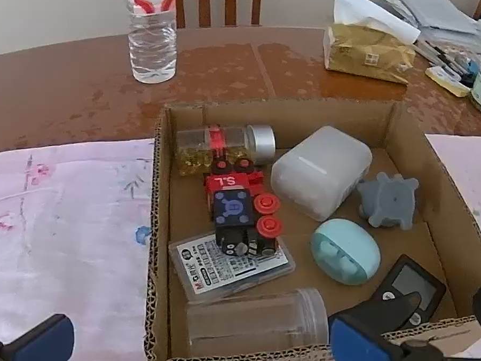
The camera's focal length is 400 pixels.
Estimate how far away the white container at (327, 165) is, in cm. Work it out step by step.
Real span: about 6.3 cm
Opposite edges: (294, 147), (349, 193)
Span in pixels = sqrt((349 - 294)^2 + (193 - 147)^2) = 72 px
Depth = focal length * real span / span in pixels = 400 * 6.3 / 72 = 35.0 cm
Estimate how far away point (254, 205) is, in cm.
30.3
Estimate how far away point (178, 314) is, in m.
0.294
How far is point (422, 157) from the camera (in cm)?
33.6
